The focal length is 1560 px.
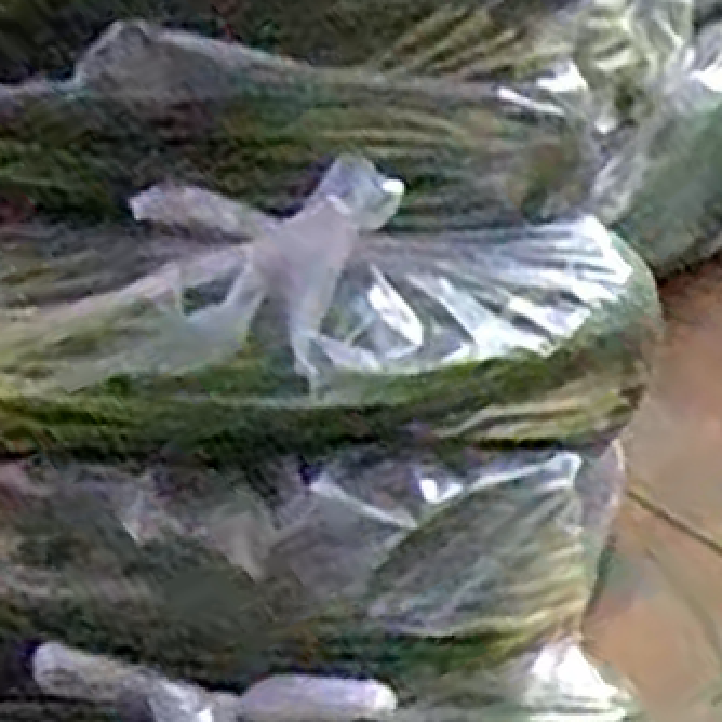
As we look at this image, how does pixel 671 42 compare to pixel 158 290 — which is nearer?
pixel 158 290

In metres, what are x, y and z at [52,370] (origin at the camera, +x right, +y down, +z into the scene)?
(-0.167, 0.006, 0.866)

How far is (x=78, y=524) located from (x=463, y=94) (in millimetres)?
341

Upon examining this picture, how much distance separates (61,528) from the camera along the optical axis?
2.884 ft

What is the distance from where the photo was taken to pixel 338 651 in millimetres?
856

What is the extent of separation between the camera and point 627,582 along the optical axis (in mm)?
1115

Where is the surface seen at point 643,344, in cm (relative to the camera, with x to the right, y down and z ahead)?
(17.0, -1.0, 93.2)

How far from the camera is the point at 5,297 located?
925mm

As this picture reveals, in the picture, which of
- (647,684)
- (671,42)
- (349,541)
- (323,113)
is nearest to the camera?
(349,541)

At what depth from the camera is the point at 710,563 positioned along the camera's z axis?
1.128m

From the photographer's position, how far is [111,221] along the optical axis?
0.943 meters

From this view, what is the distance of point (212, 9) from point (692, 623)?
54.5 centimetres

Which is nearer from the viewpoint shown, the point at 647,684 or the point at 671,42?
the point at 647,684

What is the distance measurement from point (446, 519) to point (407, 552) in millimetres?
28

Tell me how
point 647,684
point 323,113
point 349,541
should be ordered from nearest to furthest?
1. point 349,541
2. point 323,113
3. point 647,684

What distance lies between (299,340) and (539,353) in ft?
0.489

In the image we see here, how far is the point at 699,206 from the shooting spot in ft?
4.493

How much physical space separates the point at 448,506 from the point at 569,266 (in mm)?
180

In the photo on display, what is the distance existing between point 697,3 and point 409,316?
0.721m

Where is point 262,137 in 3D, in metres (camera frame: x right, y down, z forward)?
(-0.058, -0.132, 0.941)

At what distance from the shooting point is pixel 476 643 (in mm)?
872

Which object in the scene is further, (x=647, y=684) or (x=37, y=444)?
(x=647, y=684)

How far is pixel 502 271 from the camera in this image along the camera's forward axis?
3.017ft
